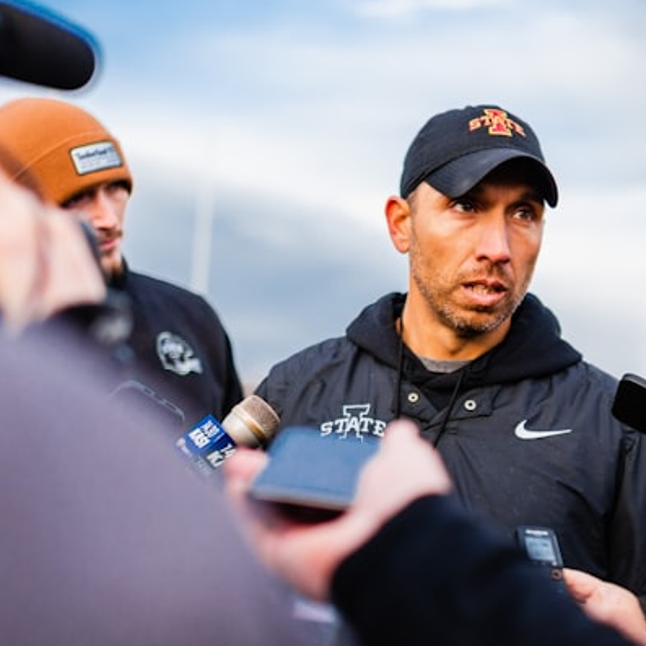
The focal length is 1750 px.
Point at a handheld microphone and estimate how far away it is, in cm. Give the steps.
Location: (228, 435)
Edge pixels: (183, 456), (275, 412)
Apparent size = √((275 − 183)² + (456 − 412)²) = 102 px
Real size ≈ 11.8 cm
Distance from the camera = focal length × real size / apparent size = 1750 × 11.8 / 102 = 202.5 cm
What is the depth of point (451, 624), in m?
1.12
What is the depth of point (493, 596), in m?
1.13
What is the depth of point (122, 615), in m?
0.83
